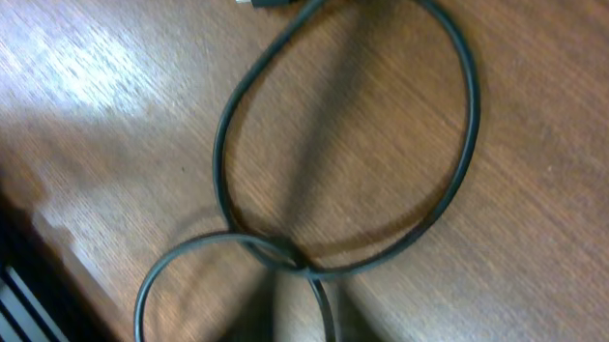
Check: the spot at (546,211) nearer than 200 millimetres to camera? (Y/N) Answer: Y
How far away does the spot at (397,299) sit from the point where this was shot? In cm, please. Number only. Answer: 16.8
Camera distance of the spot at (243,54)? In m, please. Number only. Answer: 0.183
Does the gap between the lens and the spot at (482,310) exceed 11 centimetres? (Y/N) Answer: Y
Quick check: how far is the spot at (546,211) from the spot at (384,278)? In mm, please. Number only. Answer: 84
